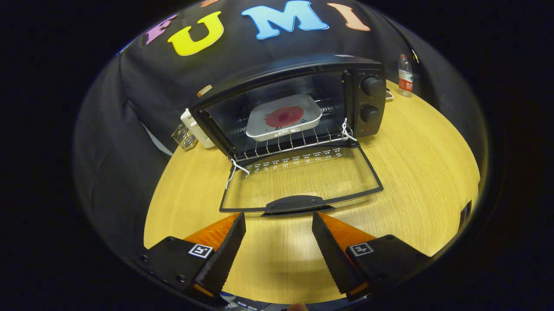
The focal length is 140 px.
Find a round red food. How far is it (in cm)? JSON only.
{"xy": [285, 115], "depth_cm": 26.9}
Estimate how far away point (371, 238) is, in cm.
7.8
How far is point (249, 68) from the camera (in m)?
0.50
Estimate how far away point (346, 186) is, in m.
0.23
